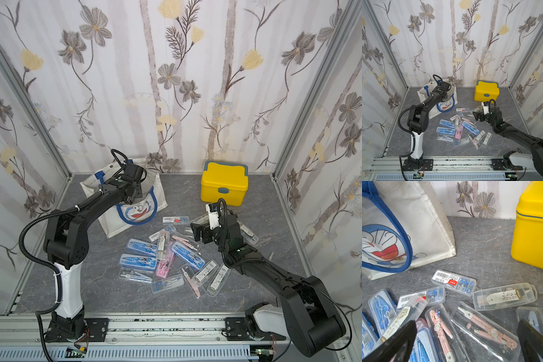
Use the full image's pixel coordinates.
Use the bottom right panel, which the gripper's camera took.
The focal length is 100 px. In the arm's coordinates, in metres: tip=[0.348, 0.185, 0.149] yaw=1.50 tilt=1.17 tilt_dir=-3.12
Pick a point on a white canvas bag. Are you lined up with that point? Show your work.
White canvas bag: at (418, 220)
Where the gripper would land if lowered straight down: (479, 345)
Offset right in the picture ≈ -0.110 m
Offset up in the picture ≈ 0.213 m
Picture right, in the arm's axes = (cos(yaw), sin(yaw)) = (cos(1.50), sin(1.50)) = (0.071, 0.997)
Picture up, in the arm's axes = (-sin(yaw), cos(yaw)) = (-0.997, 0.071)
Move = offset right × picture right + offset up × picture up = -0.110 × (0.071, 0.997) + 0.213 × (-0.997, 0.071) = (-0.220, -0.095) m
New position = tip + move = (0.348, 0.185) + (-0.220, -0.095) = (0.128, 0.090) m
Length of the move = √((-0.220)² + (-0.095)²) = 0.240 m
Lined up (within 0.02 m)? 0.240 ≥ 0.02, so no
